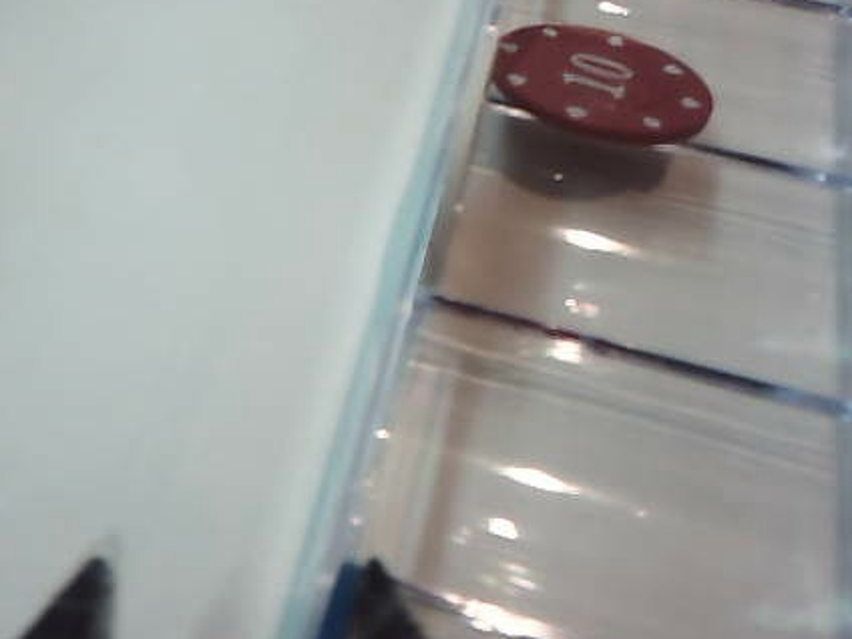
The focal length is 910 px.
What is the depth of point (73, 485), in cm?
13.4
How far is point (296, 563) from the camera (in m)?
0.128
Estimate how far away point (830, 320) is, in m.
0.150
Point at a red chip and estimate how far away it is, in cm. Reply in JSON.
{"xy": [597, 83], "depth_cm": 15.6}
